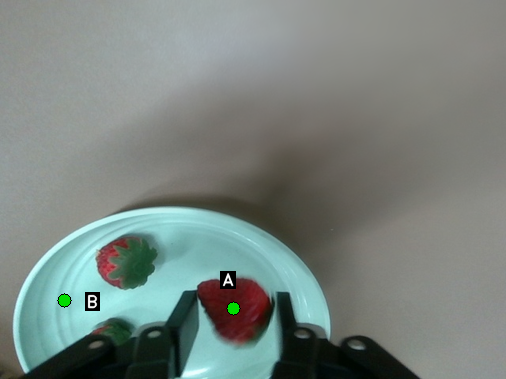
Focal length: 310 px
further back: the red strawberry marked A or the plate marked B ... the plate
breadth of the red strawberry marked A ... 28 mm
